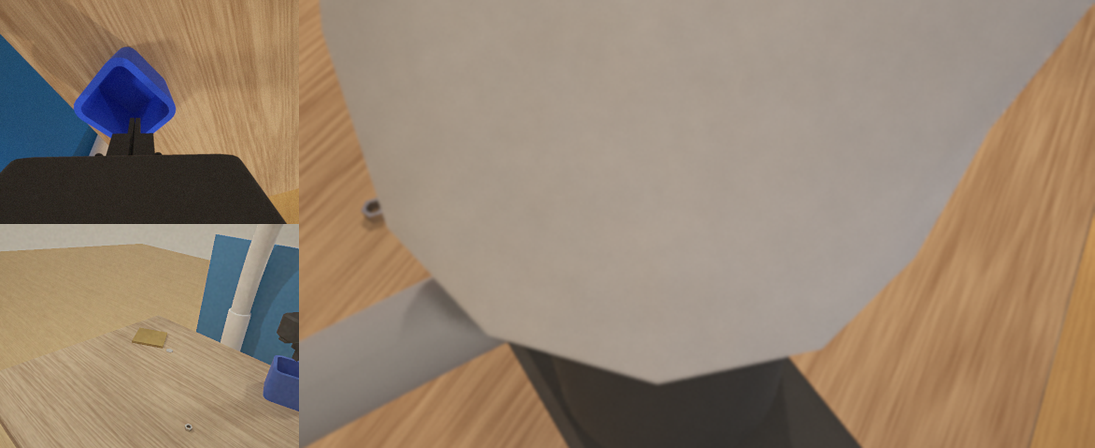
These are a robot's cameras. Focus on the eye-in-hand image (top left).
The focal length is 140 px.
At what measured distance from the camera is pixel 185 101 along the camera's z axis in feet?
0.807

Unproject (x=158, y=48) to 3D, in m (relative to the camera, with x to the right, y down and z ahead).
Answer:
(0.013, -0.090, 0.200)

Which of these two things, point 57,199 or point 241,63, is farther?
point 241,63

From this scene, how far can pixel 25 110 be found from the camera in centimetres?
51.1

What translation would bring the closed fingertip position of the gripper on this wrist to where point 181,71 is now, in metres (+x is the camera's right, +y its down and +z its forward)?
(0.064, -0.074, 0.079)

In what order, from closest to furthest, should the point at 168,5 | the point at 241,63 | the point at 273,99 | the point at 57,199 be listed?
the point at 57,199 → the point at 168,5 → the point at 241,63 → the point at 273,99

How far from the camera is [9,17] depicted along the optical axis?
0.174 meters

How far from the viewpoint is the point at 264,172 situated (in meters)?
0.365

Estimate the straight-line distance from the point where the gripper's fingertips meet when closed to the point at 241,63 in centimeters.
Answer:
19.3

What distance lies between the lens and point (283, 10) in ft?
0.597

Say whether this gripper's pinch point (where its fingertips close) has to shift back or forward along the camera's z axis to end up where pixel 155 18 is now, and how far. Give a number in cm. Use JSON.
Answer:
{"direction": "forward", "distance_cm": 4.2}

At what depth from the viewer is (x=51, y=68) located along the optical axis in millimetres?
208

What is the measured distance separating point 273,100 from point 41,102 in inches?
29.42

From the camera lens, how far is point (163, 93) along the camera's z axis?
5.95 inches

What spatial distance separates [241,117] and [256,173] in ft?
0.678

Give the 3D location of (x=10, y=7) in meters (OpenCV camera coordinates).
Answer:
(-0.167, -0.126, 0.169)

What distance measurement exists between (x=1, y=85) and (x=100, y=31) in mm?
521

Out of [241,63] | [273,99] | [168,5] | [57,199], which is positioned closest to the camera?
[57,199]

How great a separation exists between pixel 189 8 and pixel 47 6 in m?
0.174

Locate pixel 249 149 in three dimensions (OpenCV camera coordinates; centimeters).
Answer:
(22.4, 8.4, 31.6)

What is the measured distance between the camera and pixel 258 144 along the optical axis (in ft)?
1.011

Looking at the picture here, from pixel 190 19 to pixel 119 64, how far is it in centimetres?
12.1

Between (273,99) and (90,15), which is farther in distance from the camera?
(273,99)

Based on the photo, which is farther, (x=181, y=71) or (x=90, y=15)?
(x=181, y=71)

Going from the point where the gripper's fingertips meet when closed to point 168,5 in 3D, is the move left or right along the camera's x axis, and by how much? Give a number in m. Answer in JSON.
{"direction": "right", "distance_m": 0.037}

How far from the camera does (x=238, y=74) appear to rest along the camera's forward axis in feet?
0.736

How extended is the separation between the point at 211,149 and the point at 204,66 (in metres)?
0.189
